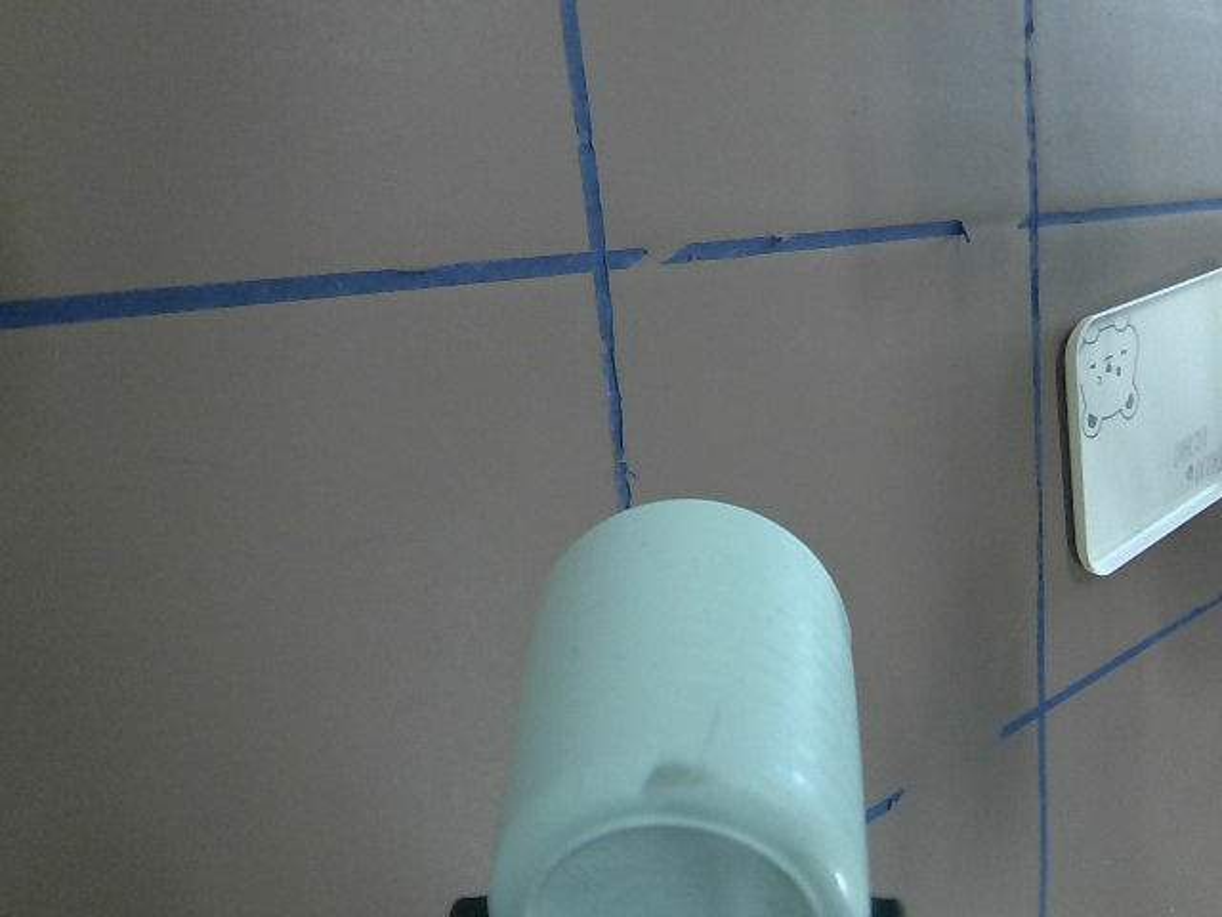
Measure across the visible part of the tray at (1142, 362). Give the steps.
Real size ≈ 22.3 cm
Edges: (1142, 298), (1142, 551)
Apparent size = 551 - 298 = 253 px
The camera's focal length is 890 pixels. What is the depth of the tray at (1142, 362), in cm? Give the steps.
Depth = focal length · real size / apparent size = 890 · 22.3 / 253 = 78.4 cm
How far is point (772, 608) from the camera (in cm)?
18.2
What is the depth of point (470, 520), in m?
0.433
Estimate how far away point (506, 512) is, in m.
0.444
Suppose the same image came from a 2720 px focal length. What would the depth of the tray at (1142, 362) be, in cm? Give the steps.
Depth = focal length · real size / apparent size = 2720 · 22.3 / 253 = 239.7 cm
